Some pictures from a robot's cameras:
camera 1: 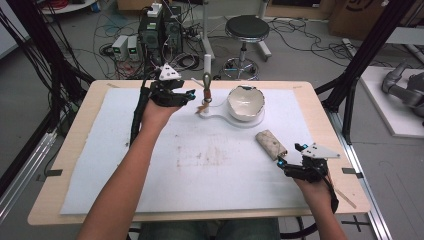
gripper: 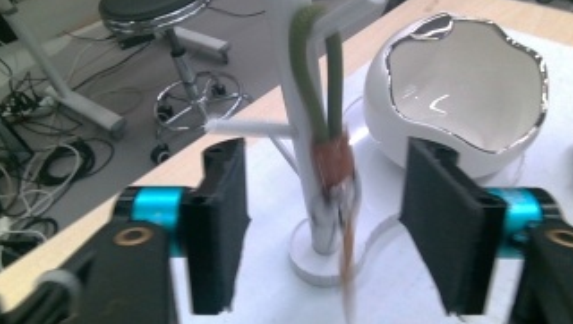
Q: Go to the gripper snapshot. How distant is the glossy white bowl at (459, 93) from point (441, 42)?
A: About 0.04 m.
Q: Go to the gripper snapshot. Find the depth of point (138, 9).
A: About 1.00 m.
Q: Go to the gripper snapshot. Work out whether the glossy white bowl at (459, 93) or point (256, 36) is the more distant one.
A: Point (256, 36).
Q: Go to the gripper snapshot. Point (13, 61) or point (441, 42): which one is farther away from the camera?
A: Point (13, 61).
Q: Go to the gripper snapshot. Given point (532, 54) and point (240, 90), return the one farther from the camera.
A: Point (240, 90).
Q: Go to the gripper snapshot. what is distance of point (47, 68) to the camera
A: About 1.51 m.
